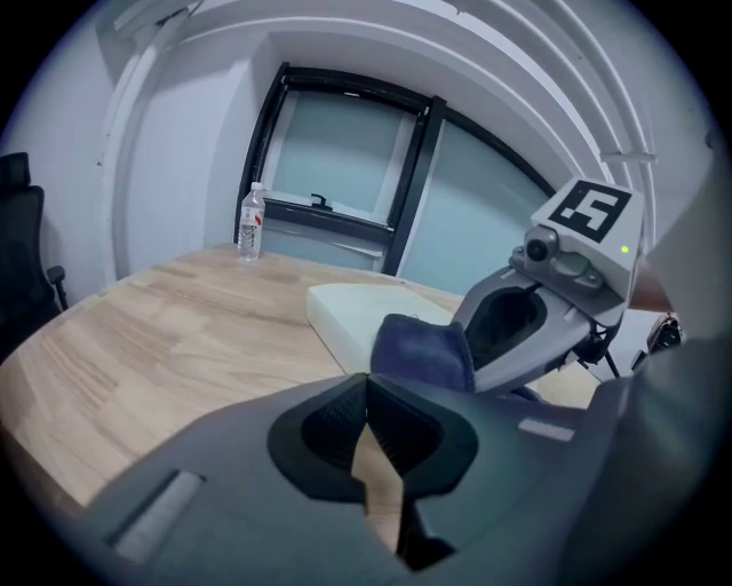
In this picture, how far from the camera is the spot at (279, 311)? Report lengths in millimetres. Roughly is fine. Format: JSON Answer: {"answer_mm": 288}
In this picture, how far from the camera is the spot at (264, 147)? Report lengths in millimetres. Roughly is fine. Format: JSON Answer: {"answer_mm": 711}
In this picture, how far from the camera is the spot at (384, 277)? Report lengths in millimetres. Roughly is fine. Format: JSON Answer: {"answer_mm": 697}
In this picture, how far from the camera is the spot at (461, 140)? Report lengths in millimetres. Roughly is fine. Format: JSON Answer: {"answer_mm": 821}
